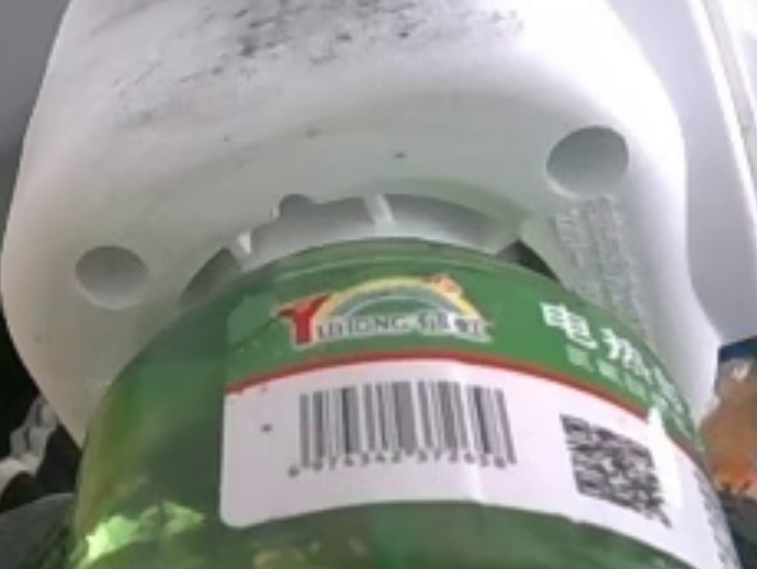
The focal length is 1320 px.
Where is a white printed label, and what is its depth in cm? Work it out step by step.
Position in the image: (360, 432)
Edges: (225, 422), (718, 507)
Span in pixels = √((718 − 225)² + (507 − 422)²) = 500 px
True span ≈ 2.8 cm
Depth = focal length × true span ÷ span in pixels = 1320 × 2.8 ÷ 500 = 7.4 cm
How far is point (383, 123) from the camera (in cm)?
8.7
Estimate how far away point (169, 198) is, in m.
0.089
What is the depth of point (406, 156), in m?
0.088
